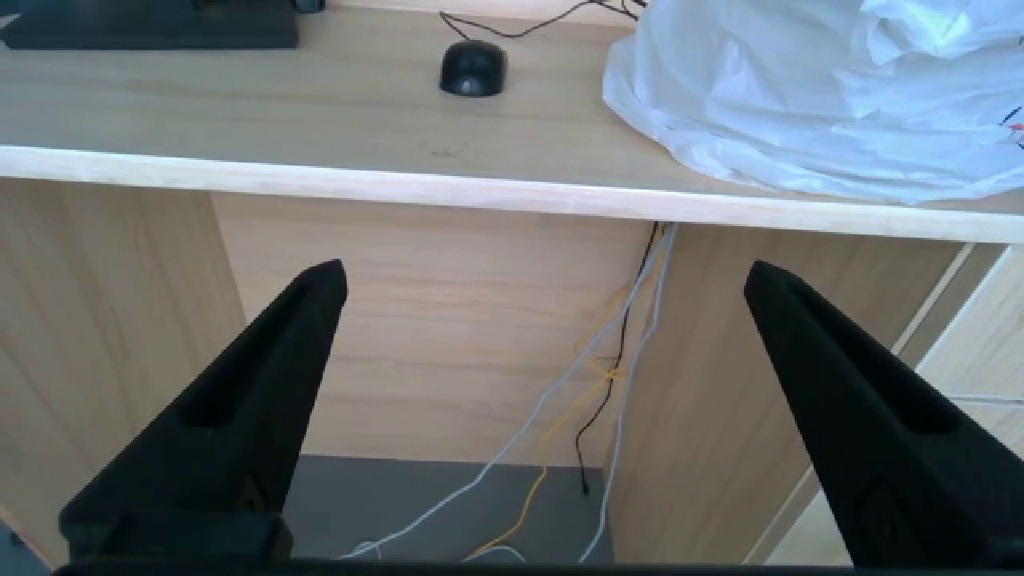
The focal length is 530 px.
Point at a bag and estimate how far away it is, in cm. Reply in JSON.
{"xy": [840, 98], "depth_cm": 26.4}
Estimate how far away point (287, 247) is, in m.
0.873
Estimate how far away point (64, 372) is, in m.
0.598
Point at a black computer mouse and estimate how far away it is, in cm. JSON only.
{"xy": [474, 64], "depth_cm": 40.8}
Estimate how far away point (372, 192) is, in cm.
28.9
